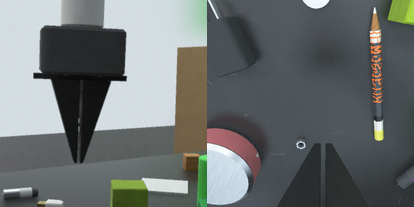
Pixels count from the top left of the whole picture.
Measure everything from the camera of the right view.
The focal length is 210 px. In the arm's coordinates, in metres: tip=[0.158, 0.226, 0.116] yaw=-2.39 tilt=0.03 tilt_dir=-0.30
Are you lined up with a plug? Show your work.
Plug: pixel (222, 42)
Spot straight below the gripper: (324, 93)
Error right in the image ≈ -0.078 m
Error up in the image ≈ 0.053 m
Image right, in the arm's axes = (cos(yaw), sin(yaw)) = (cos(-2.39), sin(-2.39)) = (-0.731, -0.683)
Image up, in the arm's axes = (-sin(yaw), cos(yaw)) = (0.683, -0.731)
Move = error right · image right + error up · image up = -0.078 · (-0.731, -0.683) + 0.053 · (0.683, -0.731) = (0.093, 0.015) m
Target = tip + move = (0.158, 0.226) + (0.093, 0.015) = (0.251, 0.241) m
Length of the move = √(0.093² + 0.015²) = 0.094 m
Lined up (within 0.02 m)? 0.094 ≥ 0.02, so no
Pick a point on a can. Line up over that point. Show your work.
Can: pixel (216, 166)
Spot straight below the gripper: (324, 93)
Error right in the image ≈ -0.106 m
Error up in the image ≈ -0.064 m
Image right, in the arm's axes = (cos(yaw), sin(yaw)) = (cos(-2.39), sin(-2.39)) = (-0.731, -0.683)
Image up, in the arm's axes = (-sin(yaw), cos(yaw)) = (0.683, -0.731)
Move = error right · image right + error up · image up = -0.106 · (-0.731, -0.683) + (-0.064) · (0.683, -0.731) = (0.034, 0.119) m
Target = tip + move = (0.158, 0.226) + (0.034, 0.119) = (0.192, 0.345) m
Length of the move = √(0.034² + 0.119²) = 0.124 m
Lined up before moving (within 0.02 m)? 0.124 ≥ 0.02, so no
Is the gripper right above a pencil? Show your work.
Pencil: pixel (376, 76)
Spot straight below the gripper: (324, 93)
Error right in the image ≈ 0.048 m
Error up in the image ≈ 0.021 m
Image right, in the arm's axes = (cos(yaw), sin(yaw)) = (cos(-2.39), sin(-2.39)) = (-0.731, -0.683)
Image up, in the arm's axes = (-sin(yaw), cos(yaw)) = (0.683, -0.731)
Move = error right · image right + error up · image up = 0.048 · (-0.731, -0.683) + 0.021 · (0.683, -0.731) = (-0.021, -0.048) m
Target = tip + move = (0.158, 0.226) + (-0.021, -0.048) = (0.137, 0.178) m
Length of the move = √((-0.021)² + (-0.048)²) = 0.052 m
Lined up (within 0.02 m)? 0.052 ≥ 0.02, so no
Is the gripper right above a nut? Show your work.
Nut: pixel (300, 145)
Spot straight below the gripper: (324, 93)
Error right in the image ≈ -0.027 m
Error up in the image ≈ -0.062 m
Image right, in the arm's axes = (cos(yaw), sin(yaw)) = (cos(-2.39), sin(-2.39)) = (-0.731, -0.683)
Image up, in the arm's axes = (-sin(yaw), cos(yaw)) = (0.683, -0.731)
Move = error right · image right + error up · image up = -0.027 · (-0.731, -0.683) + (-0.062) · (0.683, -0.731) = (-0.023, 0.064) m
Target = tip + move = (0.158, 0.226) + (-0.023, 0.064) = (0.135, 0.290) m
Length of the move = √((-0.023)² + 0.064²) = 0.068 m
Lined up (within 0.02 m)? 0.068 ≥ 0.02, so no
